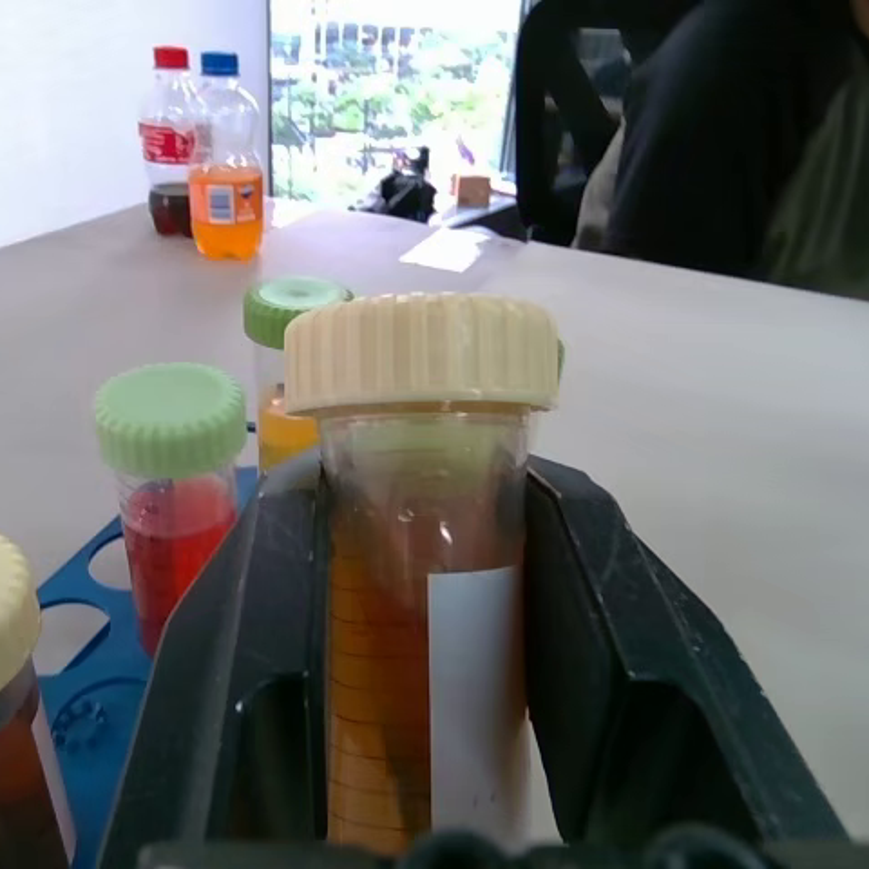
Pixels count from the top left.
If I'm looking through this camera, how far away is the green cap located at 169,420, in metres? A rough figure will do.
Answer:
The camera is 0.16 metres from the green cap located at 169,420.
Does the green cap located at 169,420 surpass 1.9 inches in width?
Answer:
No.
